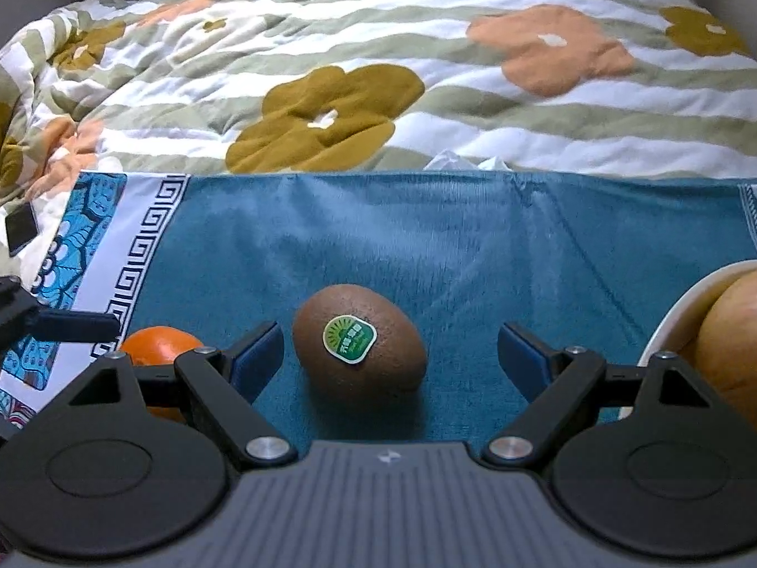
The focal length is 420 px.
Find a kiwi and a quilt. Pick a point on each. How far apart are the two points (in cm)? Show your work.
Kiwi: at (359, 344), depth ≈ 15.8 cm
Quilt: at (382, 55), depth ≈ 64.0 cm
Gap across the image ≈ 33.2 cm
Depth gap = 64.0 - 15.8 = 48.2 cm
Distance = √(gap across the image² + depth gap²) = √(33.2² + 48.2²) = 58.5 cm
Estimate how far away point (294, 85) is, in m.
0.649
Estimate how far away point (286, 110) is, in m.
0.617
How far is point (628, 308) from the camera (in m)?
0.182
